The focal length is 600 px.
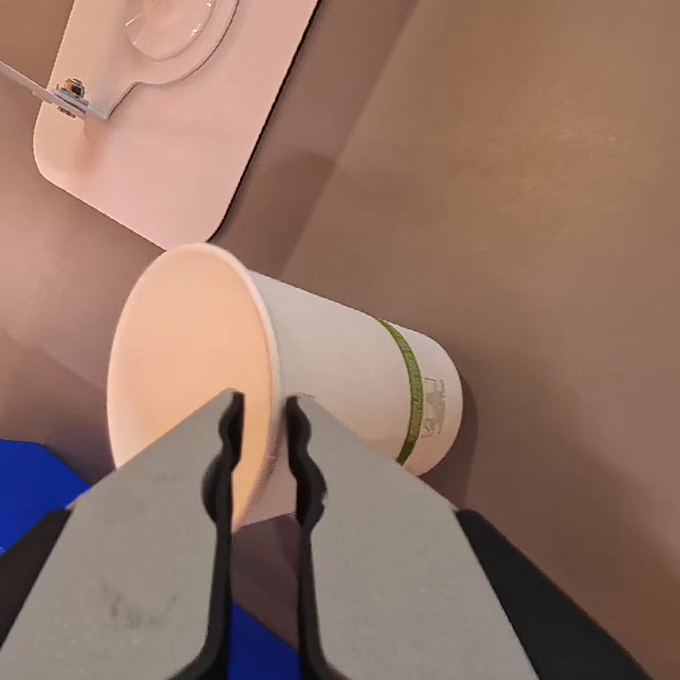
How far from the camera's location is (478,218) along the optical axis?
264mm

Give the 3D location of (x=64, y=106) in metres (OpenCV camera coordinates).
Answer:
(-0.148, -0.119, 0.329)

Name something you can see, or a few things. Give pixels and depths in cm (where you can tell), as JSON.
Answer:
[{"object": "grey table", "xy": [637, 201], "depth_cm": 24.1}, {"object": "green band", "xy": [413, 383]}]

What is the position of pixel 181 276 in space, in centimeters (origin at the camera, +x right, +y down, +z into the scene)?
(-4.6, -1.6, 17.1)

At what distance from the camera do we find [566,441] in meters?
0.236

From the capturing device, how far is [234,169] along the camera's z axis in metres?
0.317

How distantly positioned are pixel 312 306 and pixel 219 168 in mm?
178

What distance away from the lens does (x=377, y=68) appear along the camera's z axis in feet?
0.962

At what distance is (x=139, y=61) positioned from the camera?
0.349 m

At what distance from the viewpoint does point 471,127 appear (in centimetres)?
27.1

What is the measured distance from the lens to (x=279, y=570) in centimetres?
27.8

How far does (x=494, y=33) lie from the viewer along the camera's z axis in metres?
0.273
